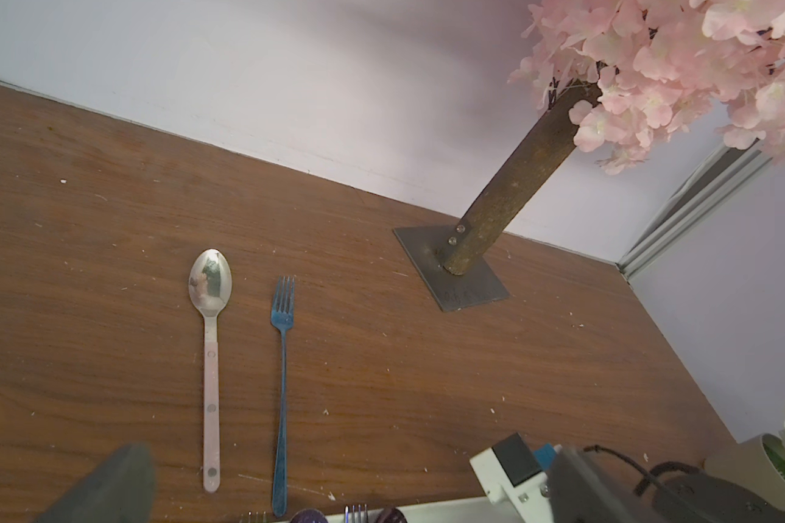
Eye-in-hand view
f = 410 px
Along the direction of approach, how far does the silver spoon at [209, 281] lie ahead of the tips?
Around 28.4 cm to go.

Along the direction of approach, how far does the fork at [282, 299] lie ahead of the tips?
Around 31.4 cm to go.

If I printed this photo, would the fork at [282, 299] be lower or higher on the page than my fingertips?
The fork at [282, 299] is higher in the photo.

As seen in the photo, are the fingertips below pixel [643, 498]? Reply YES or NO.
NO.

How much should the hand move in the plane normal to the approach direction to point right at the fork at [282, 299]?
The gripper should go 7.1 cm to the left and 19.3 cm down.

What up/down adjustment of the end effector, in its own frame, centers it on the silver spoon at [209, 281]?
Shift 14.9 cm down.

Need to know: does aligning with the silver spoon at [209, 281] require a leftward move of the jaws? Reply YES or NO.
YES

